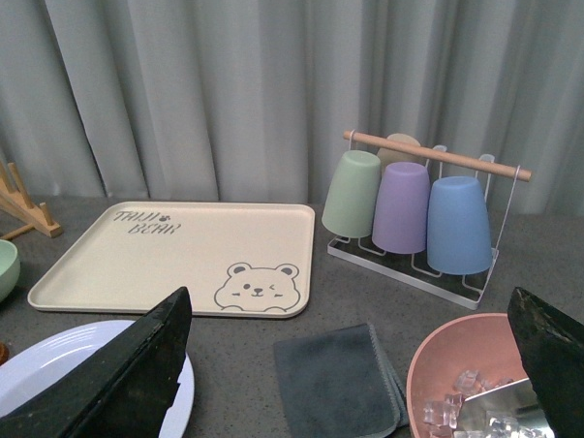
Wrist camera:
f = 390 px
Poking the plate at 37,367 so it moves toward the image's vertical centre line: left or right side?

left

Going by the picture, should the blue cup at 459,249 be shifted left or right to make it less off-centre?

left

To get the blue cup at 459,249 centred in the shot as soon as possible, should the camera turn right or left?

right

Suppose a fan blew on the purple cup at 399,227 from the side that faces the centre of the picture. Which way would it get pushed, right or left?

right

